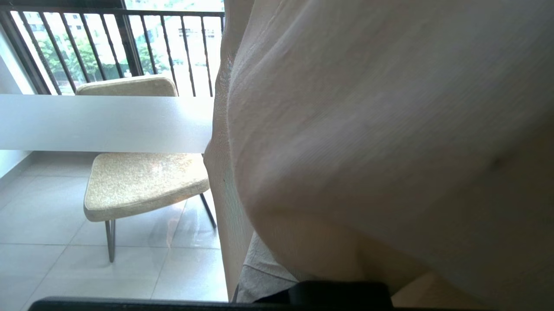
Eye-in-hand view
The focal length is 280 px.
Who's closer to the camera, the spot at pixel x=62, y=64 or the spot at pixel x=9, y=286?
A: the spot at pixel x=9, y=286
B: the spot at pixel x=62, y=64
A
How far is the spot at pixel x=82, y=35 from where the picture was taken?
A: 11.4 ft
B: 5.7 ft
B
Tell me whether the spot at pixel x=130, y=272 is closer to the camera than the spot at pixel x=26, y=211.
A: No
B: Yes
B
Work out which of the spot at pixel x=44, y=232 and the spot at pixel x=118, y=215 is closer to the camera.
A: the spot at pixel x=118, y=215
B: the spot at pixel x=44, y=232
A
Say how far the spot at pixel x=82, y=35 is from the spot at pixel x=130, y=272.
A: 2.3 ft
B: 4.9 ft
B
